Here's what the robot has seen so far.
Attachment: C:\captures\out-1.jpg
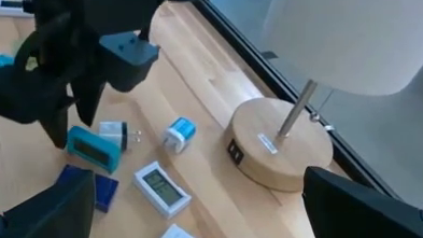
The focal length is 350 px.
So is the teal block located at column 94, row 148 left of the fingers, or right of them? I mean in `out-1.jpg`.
Left
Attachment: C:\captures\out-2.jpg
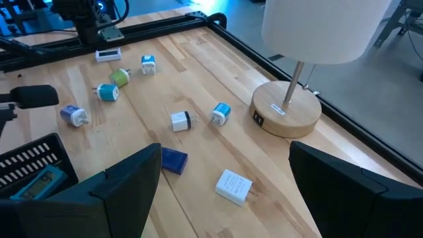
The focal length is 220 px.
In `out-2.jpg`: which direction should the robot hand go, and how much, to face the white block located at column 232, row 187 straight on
Right by 2.3 centimeters and down by 15.3 centimeters
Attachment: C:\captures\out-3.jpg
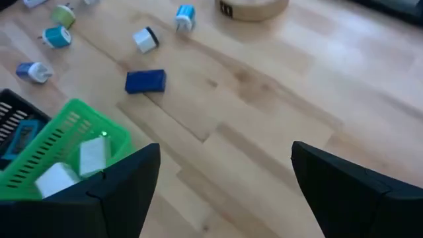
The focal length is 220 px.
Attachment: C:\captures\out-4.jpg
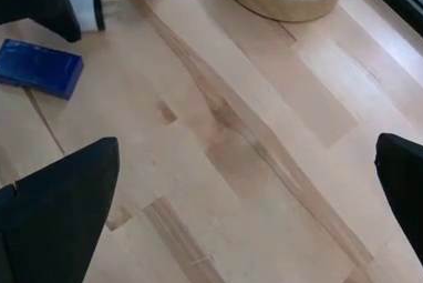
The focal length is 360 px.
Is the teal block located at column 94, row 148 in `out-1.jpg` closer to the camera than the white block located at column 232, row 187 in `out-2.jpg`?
No
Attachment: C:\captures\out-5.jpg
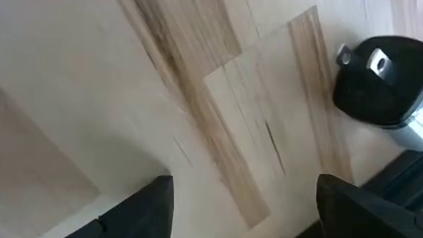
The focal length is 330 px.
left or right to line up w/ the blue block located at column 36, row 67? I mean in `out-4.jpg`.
Left
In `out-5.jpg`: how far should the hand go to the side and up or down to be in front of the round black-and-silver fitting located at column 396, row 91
Right by 4.3 centimeters and up by 3.3 centimeters
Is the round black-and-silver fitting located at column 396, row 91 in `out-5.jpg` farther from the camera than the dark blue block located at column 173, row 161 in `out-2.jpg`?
No
